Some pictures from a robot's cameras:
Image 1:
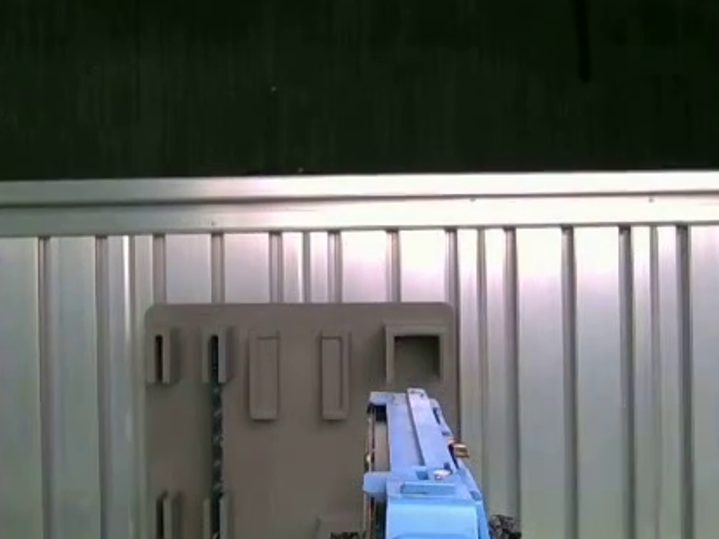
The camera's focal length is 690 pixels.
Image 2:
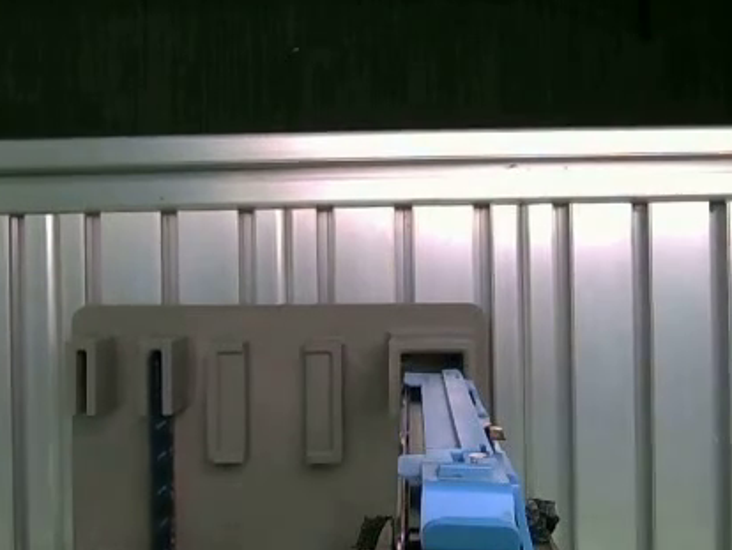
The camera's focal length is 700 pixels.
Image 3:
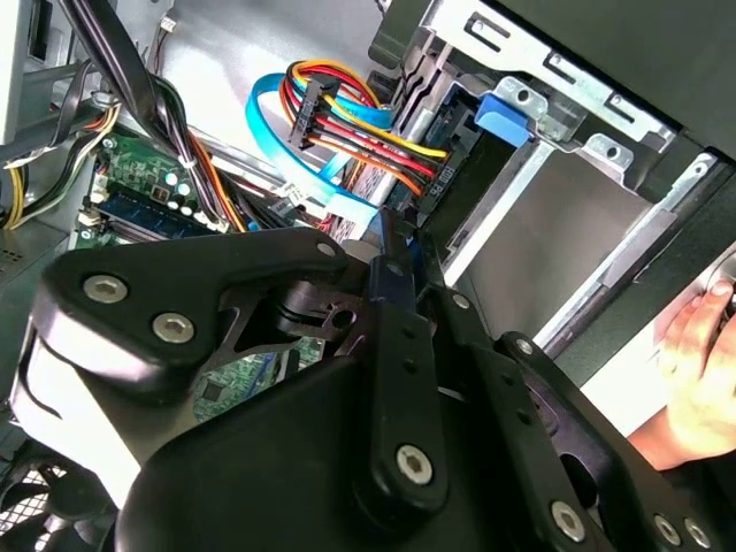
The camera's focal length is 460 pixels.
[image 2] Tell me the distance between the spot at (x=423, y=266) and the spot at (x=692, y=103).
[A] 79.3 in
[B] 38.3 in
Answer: [B] 38.3 in
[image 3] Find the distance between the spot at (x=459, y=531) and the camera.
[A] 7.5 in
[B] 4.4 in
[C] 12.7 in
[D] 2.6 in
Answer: [D] 2.6 in
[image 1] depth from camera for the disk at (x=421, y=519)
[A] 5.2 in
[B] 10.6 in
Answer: [A] 5.2 in
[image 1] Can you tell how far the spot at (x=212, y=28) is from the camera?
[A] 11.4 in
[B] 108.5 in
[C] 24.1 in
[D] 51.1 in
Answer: [D] 51.1 in
